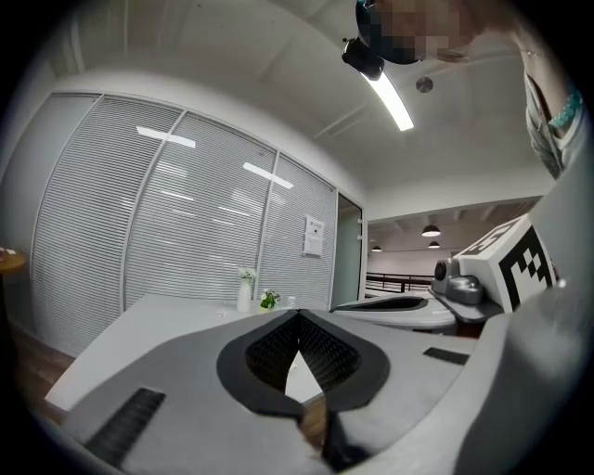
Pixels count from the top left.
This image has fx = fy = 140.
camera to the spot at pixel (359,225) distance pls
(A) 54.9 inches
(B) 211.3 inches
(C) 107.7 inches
C

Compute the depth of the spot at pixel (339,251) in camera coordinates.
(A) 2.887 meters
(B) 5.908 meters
A

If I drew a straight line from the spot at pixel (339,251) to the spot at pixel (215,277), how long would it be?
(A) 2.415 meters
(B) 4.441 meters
A

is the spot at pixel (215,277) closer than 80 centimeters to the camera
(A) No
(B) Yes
A

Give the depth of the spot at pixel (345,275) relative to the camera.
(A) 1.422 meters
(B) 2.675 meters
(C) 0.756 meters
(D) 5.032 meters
B

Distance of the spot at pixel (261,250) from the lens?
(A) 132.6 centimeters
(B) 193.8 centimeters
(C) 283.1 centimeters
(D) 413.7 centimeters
A

